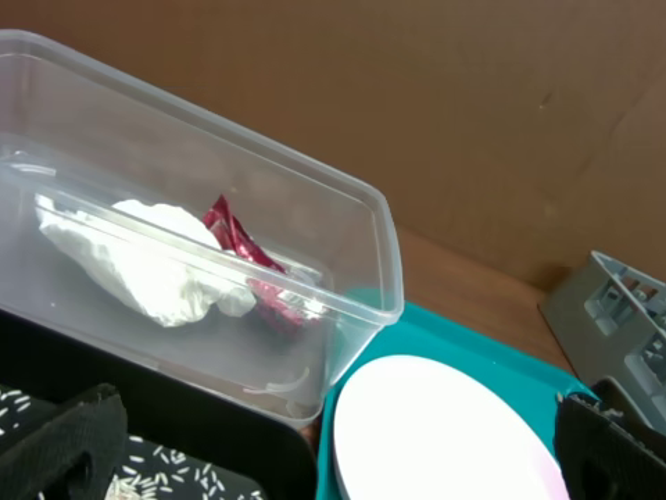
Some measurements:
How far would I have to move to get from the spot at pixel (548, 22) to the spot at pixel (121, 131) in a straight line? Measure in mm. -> approximately 461 millimeters
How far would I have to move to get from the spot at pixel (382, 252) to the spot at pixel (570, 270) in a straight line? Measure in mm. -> approximately 472 millimeters
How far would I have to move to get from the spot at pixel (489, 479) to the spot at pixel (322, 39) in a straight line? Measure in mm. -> approximately 471 millimeters
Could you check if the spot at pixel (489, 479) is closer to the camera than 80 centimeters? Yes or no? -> yes
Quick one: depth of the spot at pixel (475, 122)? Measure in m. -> approximately 0.56 meters
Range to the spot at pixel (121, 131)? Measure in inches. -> approximately 15 inches
